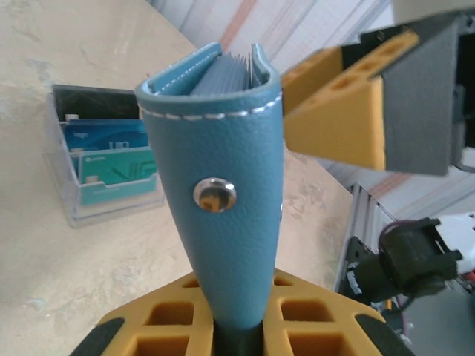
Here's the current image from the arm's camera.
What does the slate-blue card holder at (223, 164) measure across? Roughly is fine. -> Roughly 2 centimeters.
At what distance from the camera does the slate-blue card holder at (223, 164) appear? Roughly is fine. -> Roughly 4 centimeters.
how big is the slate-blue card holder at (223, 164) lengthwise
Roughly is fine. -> Roughly 6 centimeters.
